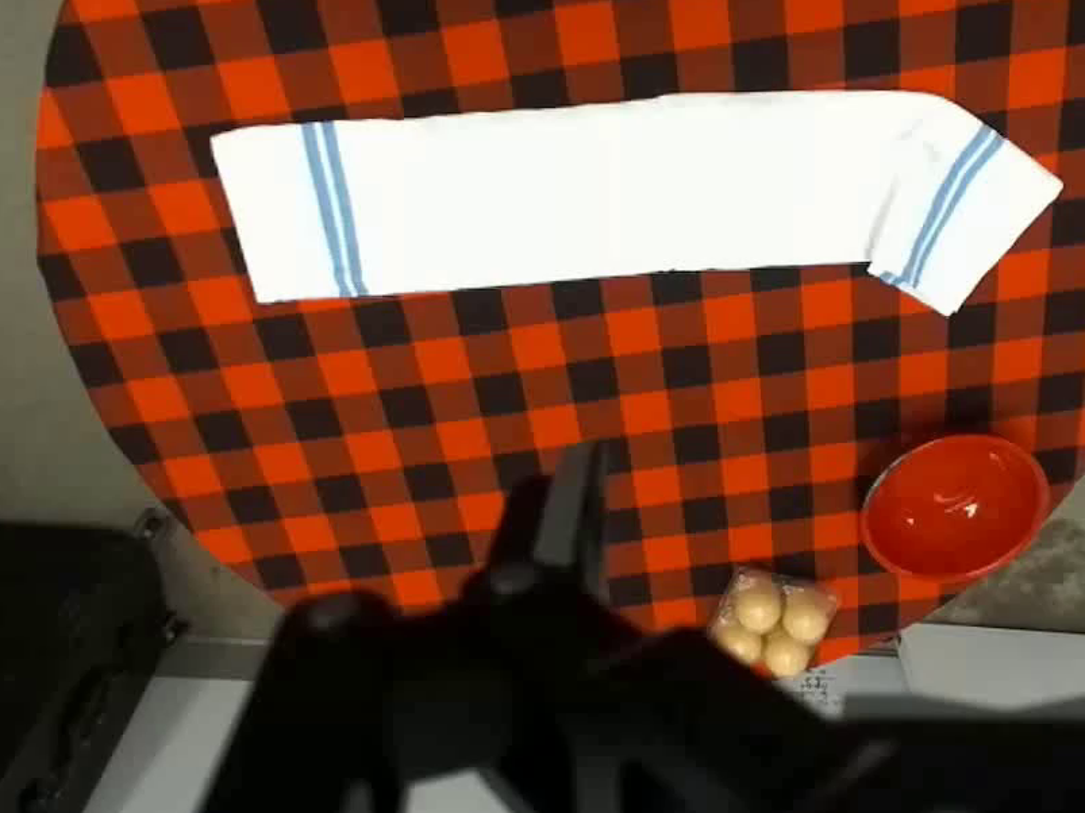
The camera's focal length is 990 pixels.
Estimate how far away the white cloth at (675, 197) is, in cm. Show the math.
Actual size ≈ 62.8 cm
Opposite edges: (225, 190), (1048, 204)
Size in the image = √((1048 - 225)² + (204 - 190)²) = 823 px
Depth = focal length · actual size / size in the image = 990 · 62.8 / 823 = 75.5 cm
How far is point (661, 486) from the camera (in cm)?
89.9
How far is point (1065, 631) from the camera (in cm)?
187.3
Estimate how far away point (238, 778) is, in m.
0.086
